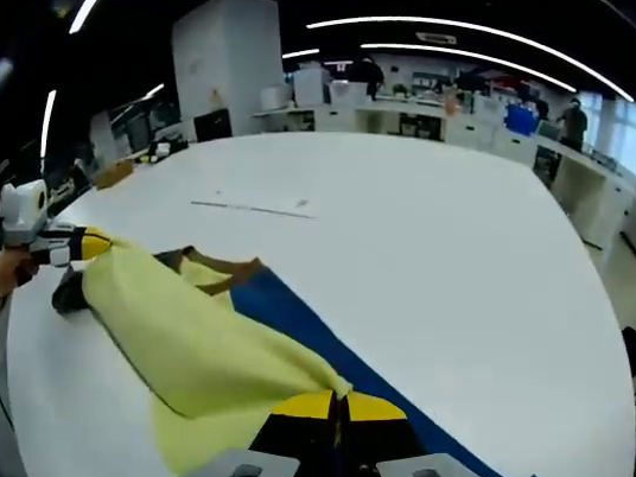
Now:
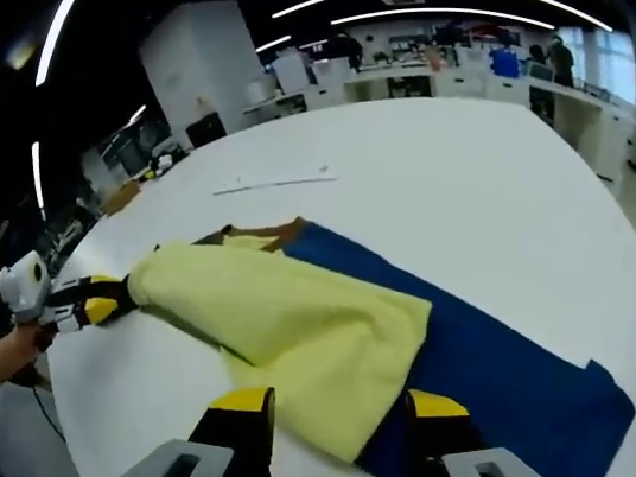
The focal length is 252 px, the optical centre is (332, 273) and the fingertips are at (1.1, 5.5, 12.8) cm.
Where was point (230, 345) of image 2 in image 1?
[155, 388]
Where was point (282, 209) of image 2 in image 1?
[247, 240]
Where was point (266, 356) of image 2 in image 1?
[187, 413]
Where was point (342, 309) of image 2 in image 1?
[264, 380]
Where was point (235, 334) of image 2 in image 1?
[160, 377]
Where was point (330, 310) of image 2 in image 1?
[253, 379]
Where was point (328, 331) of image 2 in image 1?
[245, 402]
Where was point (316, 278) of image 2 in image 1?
[249, 337]
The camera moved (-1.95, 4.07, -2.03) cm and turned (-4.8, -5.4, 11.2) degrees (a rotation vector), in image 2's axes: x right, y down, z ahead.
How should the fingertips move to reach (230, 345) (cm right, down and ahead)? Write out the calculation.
Match in image 1: (155, 388)
Lens distortion: too large to triangulate
Depth by eye ≈ 18.3 cm
Right of the camera ≈ -8.1 cm
Down from the camera ≈ 5.8 cm
From the fingertips = (right, down, depth) - fingertips = (-8.1, 5.8, 18.3) - (1.1, 5.5, 12.8) = (-9.2, 0.3, 5.5) cm
Between the fingers? no
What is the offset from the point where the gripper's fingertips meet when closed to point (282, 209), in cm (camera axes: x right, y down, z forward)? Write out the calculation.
Match in image 1: (247, 240)
Lens distortion: too large to triangulate
Depth by eye ≈ 33.8 cm
Right of the camera ≈ -6.9 cm
Down from the camera ≈ -8.9 cm
From the fingertips = (right, down, depth) - fingertips = (-6.9, -8.9, 33.8) - (1.1, 5.5, 12.8) = (-8.0, -14.4, 21.0) cm
Between the fingers? no
